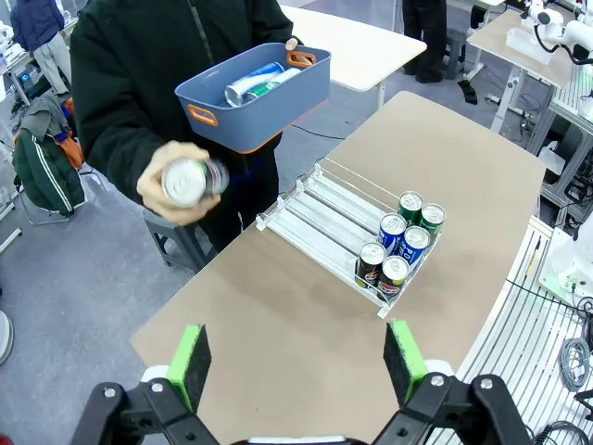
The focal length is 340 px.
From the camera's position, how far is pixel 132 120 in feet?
1.935

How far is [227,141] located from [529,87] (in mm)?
3564

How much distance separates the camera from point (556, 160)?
1717mm

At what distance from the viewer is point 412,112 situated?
1.039m

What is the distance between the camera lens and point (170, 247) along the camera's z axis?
1835mm

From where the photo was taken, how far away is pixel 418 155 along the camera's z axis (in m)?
0.925

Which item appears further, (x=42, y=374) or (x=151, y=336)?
(x=42, y=374)

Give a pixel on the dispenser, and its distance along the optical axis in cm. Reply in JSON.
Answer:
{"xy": [310, 207], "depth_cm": 84.2}

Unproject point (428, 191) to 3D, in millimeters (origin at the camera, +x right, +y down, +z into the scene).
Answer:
(351, -90, 849)

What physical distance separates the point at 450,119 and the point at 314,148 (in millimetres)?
1315

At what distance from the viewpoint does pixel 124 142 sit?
541 millimetres

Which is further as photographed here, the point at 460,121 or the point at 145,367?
the point at 145,367

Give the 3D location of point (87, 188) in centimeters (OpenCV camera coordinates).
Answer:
(-161.5, -27.7, 219.7)

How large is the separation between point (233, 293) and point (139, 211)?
1590 mm

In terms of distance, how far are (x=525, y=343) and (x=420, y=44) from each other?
135.6cm

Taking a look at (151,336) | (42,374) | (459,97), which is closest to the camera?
(151,336)

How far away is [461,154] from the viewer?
0.920 metres

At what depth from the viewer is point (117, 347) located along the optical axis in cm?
151.4
